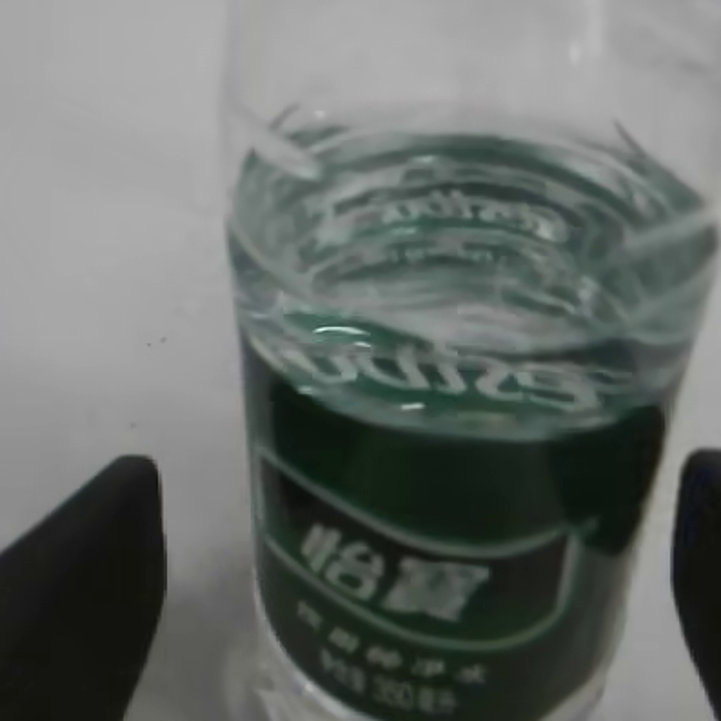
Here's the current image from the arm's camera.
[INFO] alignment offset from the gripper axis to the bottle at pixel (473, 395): right: 0.01 meters, up: 0.03 meters
